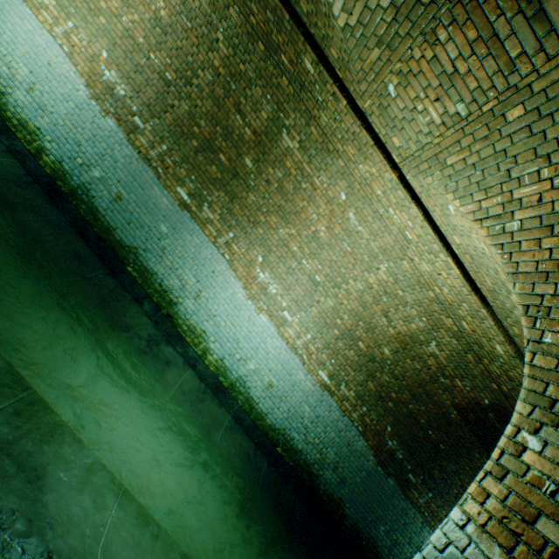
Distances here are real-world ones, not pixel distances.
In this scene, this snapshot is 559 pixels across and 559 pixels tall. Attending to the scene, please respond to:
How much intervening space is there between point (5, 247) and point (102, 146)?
9.05ft

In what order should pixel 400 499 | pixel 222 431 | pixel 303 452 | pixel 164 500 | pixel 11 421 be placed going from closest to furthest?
pixel 11 421, pixel 164 500, pixel 222 431, pixel 303 452, pixel 400 499

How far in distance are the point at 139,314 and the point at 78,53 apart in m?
5.20

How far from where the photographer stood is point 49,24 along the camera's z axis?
5.35 m

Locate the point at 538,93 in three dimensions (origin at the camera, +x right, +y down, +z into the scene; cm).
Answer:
(197, -142, 213)

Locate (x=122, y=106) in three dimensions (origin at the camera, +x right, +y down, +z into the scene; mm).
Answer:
(-3129, -3443, 5578)

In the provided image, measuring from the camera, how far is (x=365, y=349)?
20.7ft

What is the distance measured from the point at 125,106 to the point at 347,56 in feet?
15.2

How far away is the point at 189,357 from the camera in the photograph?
5.73m

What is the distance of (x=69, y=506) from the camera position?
2053 mm

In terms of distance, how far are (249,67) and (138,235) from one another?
3.71 metres

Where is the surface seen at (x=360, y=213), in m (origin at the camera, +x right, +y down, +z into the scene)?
(1.46, -1.19, 5.04)

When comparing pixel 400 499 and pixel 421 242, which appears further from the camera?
pixel 400 499

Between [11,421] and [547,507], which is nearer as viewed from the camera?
[547,507]

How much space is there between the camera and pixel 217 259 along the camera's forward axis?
5934 mm

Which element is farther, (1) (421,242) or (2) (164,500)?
(1) (421,242)

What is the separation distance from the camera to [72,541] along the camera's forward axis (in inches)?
71.0

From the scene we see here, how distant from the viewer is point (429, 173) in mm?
3352

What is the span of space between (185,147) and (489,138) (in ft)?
17.0

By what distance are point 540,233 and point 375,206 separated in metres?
2.50

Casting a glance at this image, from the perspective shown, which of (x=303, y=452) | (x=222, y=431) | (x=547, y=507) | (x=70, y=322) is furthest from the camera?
(x=303, y=452)

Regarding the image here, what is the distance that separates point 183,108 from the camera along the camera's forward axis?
5.61m

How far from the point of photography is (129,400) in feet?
13.0
